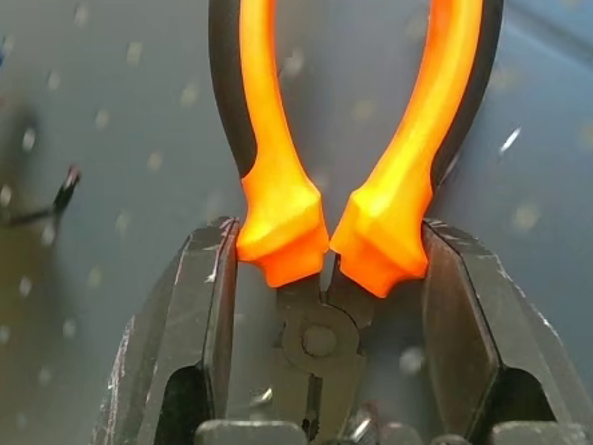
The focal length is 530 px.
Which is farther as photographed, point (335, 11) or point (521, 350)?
point (335, 11)

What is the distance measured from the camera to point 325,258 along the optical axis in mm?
122

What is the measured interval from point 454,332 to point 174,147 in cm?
10.5

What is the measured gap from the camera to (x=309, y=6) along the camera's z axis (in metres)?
0.143

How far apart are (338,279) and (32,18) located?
5.69 inches

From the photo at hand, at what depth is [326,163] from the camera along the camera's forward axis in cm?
14.7

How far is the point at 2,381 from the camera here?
0.212 meters

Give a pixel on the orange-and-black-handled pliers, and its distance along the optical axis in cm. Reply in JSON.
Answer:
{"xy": [397, 175], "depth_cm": 10.8}

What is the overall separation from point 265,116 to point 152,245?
0.277ft

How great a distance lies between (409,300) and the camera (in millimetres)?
143

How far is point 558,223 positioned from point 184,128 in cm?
10.8

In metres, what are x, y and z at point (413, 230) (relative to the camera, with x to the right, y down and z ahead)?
(0.024, 0.002, 0.112)

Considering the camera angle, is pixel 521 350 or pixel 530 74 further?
pixel 530 74

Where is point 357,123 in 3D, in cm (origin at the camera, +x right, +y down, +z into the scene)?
(1.6, -2.7, 14.3)

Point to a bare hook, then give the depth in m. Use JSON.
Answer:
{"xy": [64, 195], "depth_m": 0.184}

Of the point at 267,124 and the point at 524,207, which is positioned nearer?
the point at 267,124

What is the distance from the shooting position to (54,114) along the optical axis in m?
0.182

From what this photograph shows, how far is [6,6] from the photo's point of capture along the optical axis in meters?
0.183

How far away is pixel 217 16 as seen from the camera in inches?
3.99
